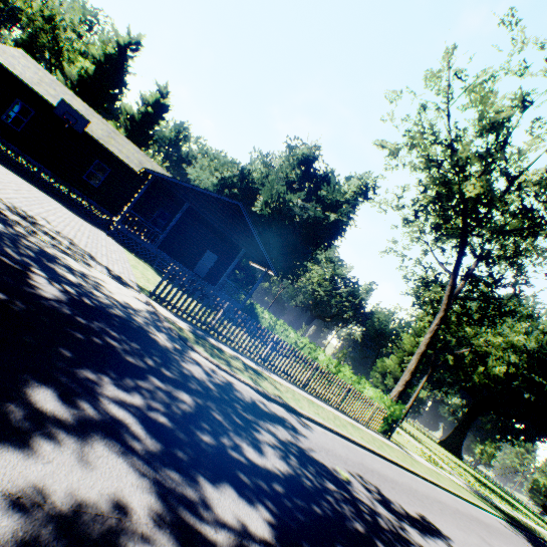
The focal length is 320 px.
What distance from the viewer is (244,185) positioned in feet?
128

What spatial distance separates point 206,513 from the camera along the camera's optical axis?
2.80 meters

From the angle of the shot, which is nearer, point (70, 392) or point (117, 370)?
point (70, 392)

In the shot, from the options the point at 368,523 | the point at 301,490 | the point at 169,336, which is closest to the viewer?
the point at 301,490

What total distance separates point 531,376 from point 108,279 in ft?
210

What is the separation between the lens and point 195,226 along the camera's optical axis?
26.0m

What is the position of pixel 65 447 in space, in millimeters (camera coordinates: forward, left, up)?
(2469, 1639, -1370)

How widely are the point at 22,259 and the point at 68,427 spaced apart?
436 cm

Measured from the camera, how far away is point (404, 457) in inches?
556

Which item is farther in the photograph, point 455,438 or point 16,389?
point 455,438

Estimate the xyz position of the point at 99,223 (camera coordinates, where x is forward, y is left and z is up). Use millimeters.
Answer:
(22969, 12384, 3544)

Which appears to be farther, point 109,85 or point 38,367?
point 109,85

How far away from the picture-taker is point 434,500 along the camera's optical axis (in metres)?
10.1

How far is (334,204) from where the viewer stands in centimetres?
4017

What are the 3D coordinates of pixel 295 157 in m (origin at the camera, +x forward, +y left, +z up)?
(43.36, -2.90, 15.41)

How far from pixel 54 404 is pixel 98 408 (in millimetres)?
453

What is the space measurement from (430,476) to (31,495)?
53.5ft

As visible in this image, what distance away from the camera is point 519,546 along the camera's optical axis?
1275 centimetres

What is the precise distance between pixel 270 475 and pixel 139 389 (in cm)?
212

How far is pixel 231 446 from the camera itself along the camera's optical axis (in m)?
4.32

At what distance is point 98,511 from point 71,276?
563 centimetres

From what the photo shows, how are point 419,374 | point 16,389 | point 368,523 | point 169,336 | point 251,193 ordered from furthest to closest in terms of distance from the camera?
1. point 419,374
2. point 251,193
3. point 169,336
4. point 368,523
5. point 16,389

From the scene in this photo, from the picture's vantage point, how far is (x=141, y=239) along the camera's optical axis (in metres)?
19.8
